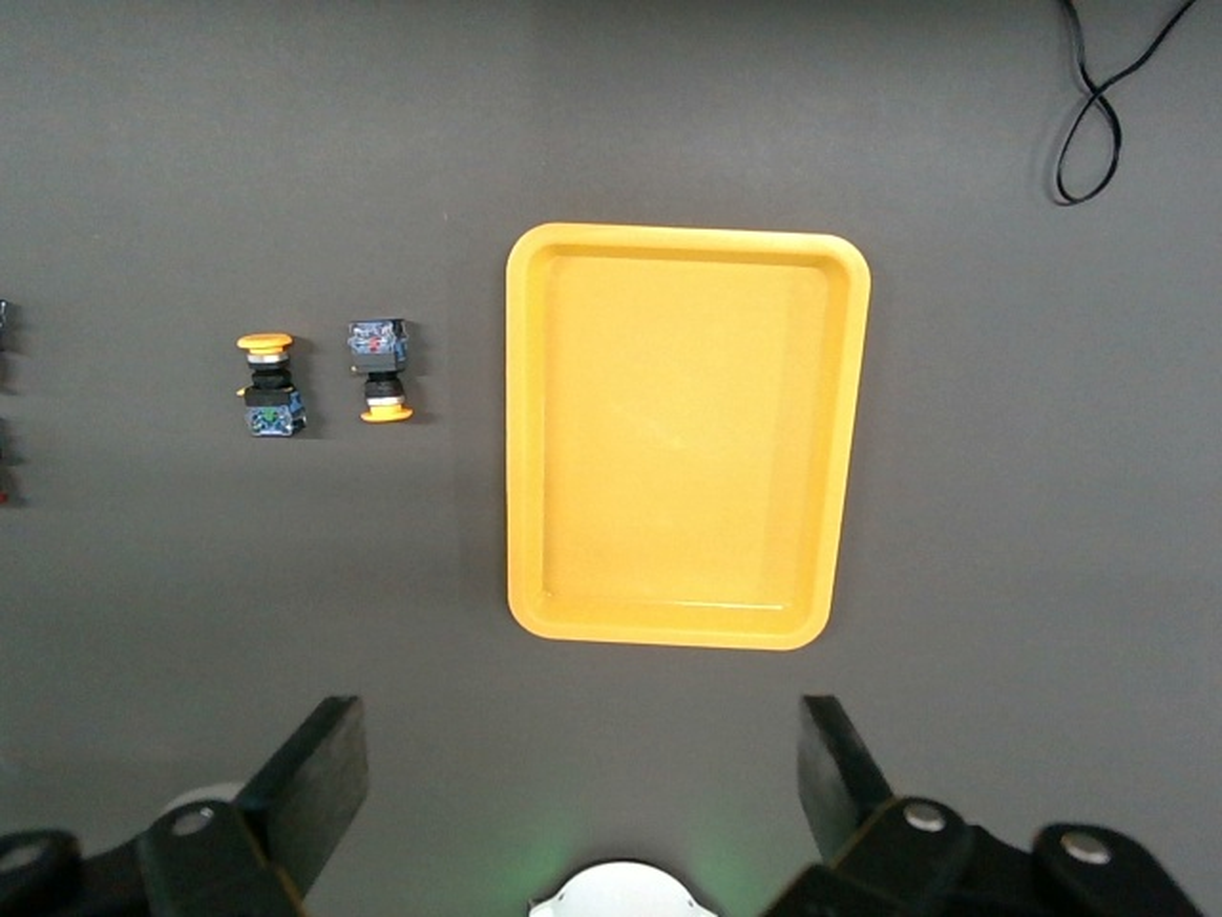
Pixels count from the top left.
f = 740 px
Input: Any idea how wide the yellow tray seen at (684,367) is, in centimetres? Round it. Digits only.
Output: 26
Input: Tell me the distance from the camera to the yellow tray seen at (684,367). Use centimetres. Round it. Digits only.
Output: 58
